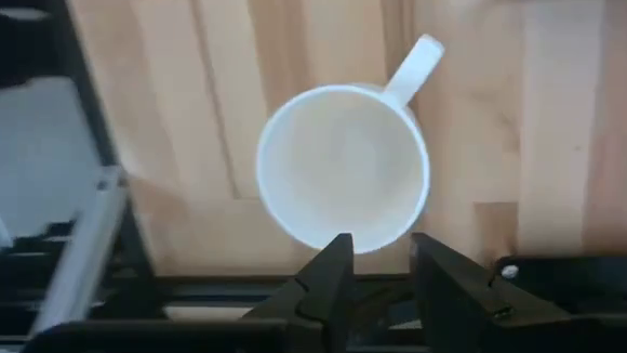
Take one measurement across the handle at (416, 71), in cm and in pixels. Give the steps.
True span ~ 1.9 cm
Endpoints: (403, 62), (426, 78)
Apparent span = sqrt((426 - 403)**2 + (78 - 62)**2) = 28 px
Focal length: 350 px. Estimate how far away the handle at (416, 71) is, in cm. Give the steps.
Depth = focal length * true span / apparent span = 350 * 1.9 / 28 = 23.8 cm
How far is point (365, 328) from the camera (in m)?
0.284
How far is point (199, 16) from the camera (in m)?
0.248
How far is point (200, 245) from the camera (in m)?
0.312
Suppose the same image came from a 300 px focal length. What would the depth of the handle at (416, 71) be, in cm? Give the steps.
Depth = focal length * true span / apparent span = 300 * 1.9 / 28 = 20.4 cm
